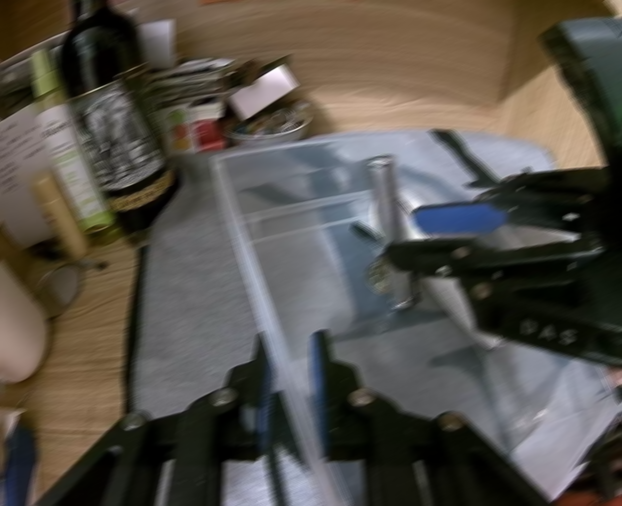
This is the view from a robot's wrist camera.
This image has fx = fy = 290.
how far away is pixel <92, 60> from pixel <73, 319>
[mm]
215
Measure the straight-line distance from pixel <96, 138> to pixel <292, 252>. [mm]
180
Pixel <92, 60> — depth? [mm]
127
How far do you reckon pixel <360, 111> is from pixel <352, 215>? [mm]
245
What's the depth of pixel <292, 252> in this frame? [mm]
234
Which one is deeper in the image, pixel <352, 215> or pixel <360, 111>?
pixel <360, 111>
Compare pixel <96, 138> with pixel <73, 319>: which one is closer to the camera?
pixel <96, 138>
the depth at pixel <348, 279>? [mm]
219
